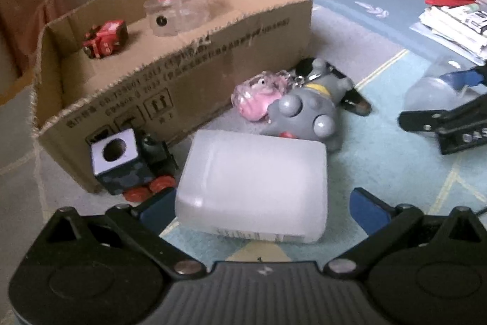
Let's figure out how wide the frosted white plastic container at (243, 185) is. 3.1 in
Of the two, the red toy car at (104, 39) and the brown cardboard box, which is closest to the camera? the brown cardboard box
